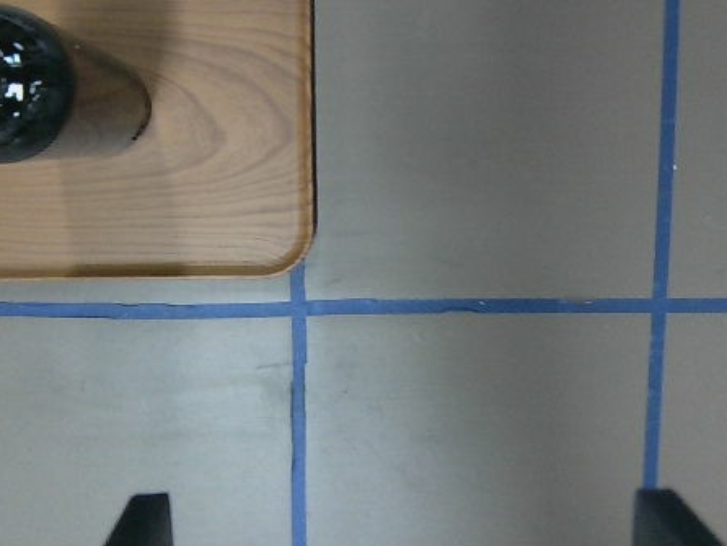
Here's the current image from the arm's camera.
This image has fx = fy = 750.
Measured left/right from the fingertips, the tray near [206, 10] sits 9.8cm left.
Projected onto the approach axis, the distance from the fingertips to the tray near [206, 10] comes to 34.6cm.
